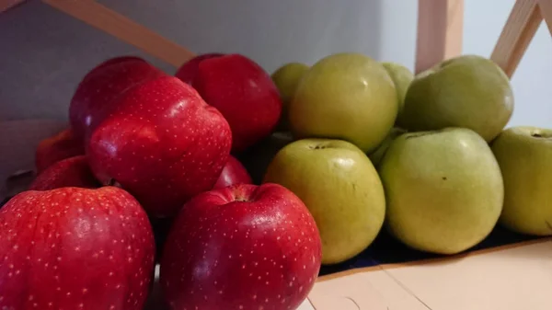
1. Say the depth of the green apple near (442,189). Answer in inches. Round it. Digits only.
19
2. Which of the red apple near (160,145) and point (541,161) is at the front, depth-wise?
red apple near (160,145)
3. Let me know the depth of point (534,223). Answer in inches. Round it. Digits only.
21
4. Judging from the image, how far is point (541,161) from the red apple near (160,145)? Answer in inches. Round it. Digits only.
11
5. Estimate the real-world distance between point (24,212) and the green apple near (442,189). Answer in inches. Round it. Digits only.
10
